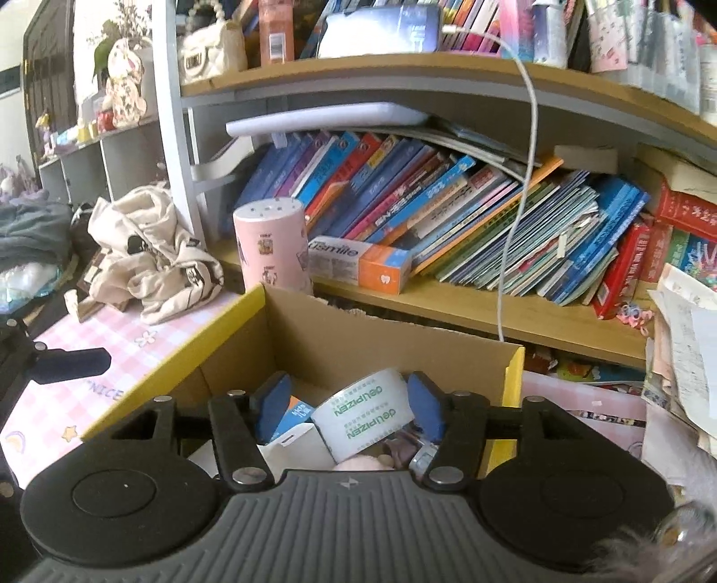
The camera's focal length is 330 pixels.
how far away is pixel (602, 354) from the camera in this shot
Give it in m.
0.32 m, roughly.

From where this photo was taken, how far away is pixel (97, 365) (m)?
Somewhere near 0.15 m.

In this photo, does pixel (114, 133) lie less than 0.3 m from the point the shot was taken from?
no

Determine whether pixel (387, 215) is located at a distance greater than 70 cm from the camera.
no

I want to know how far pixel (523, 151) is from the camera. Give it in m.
Roughly 0.35 m from the viewpoint.

